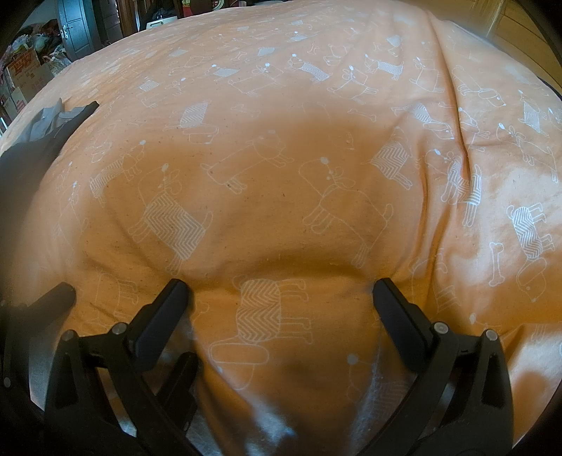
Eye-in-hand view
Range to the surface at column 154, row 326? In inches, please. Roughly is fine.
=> Around 3 inches.
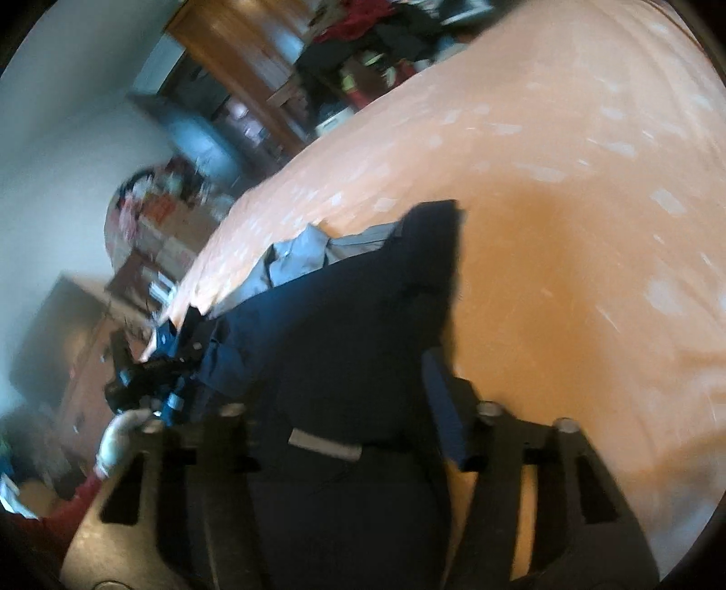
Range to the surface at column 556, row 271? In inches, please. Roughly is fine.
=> Around 6 inches.
